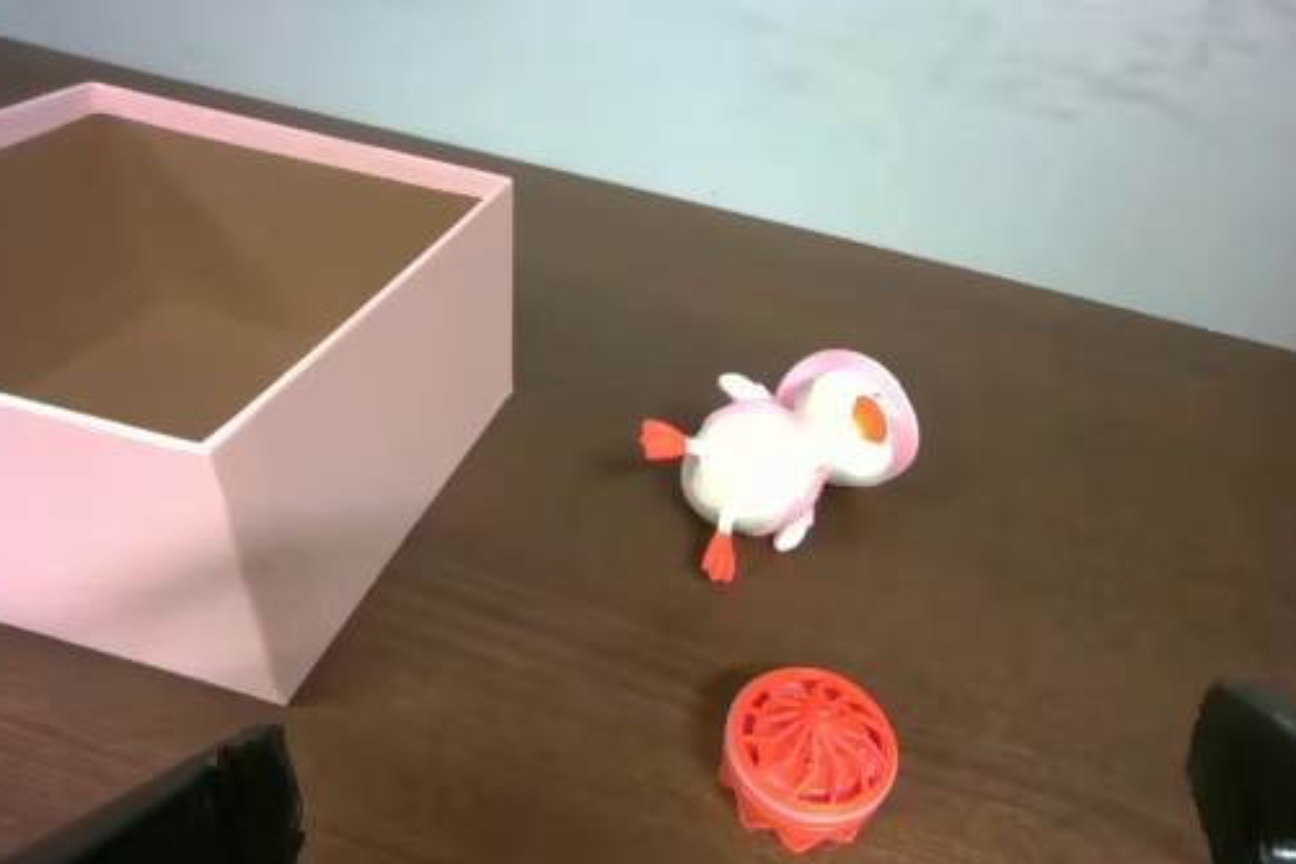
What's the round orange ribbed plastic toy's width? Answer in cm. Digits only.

4.9

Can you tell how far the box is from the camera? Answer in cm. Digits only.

39.4

